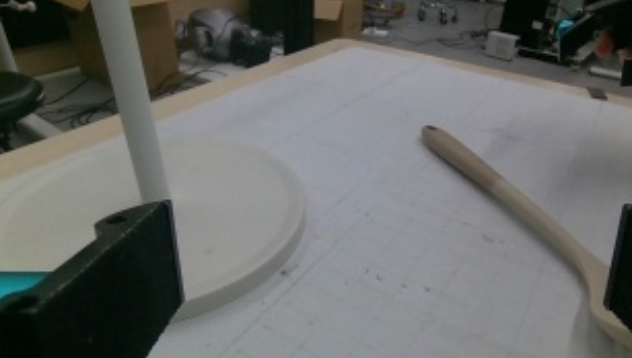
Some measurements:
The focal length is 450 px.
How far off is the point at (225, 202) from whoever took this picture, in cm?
33 cm
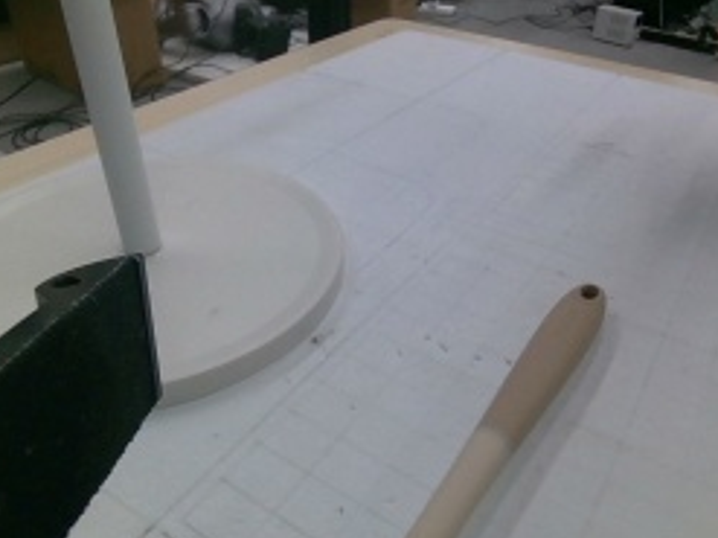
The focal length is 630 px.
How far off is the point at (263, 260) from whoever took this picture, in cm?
33 cm
